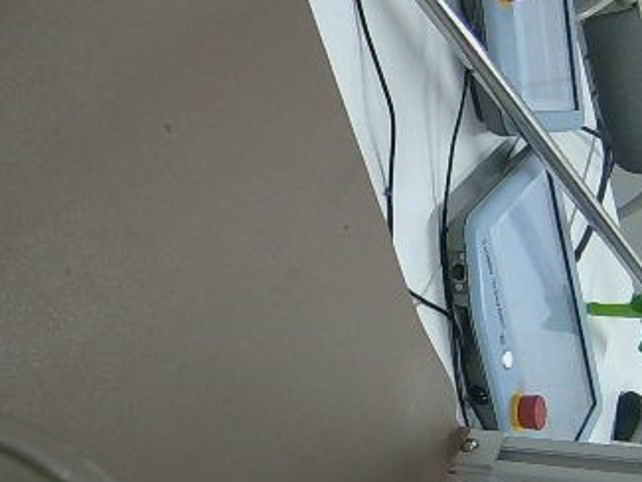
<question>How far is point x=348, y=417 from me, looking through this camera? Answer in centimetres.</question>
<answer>40.6 cm</answer>
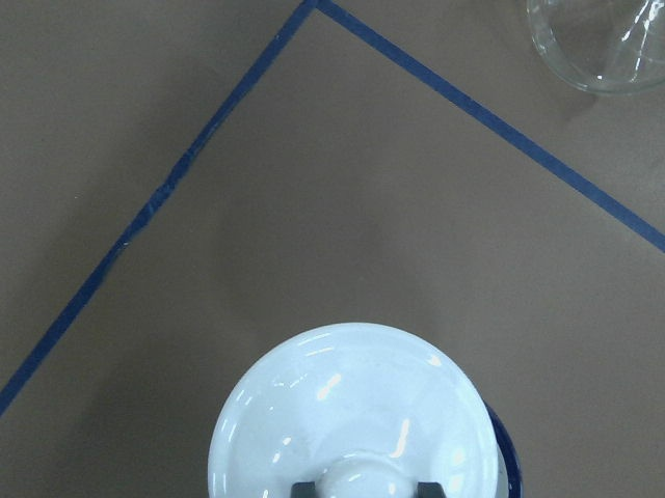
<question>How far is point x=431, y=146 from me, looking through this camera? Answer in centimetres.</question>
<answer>31.8 cm</answer>
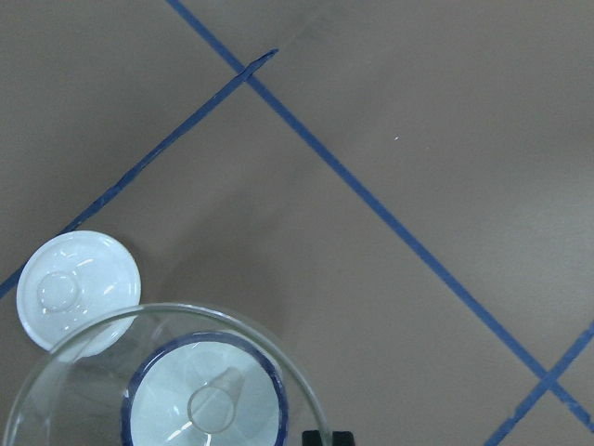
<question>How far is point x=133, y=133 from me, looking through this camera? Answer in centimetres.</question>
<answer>40.8 cm</answer>
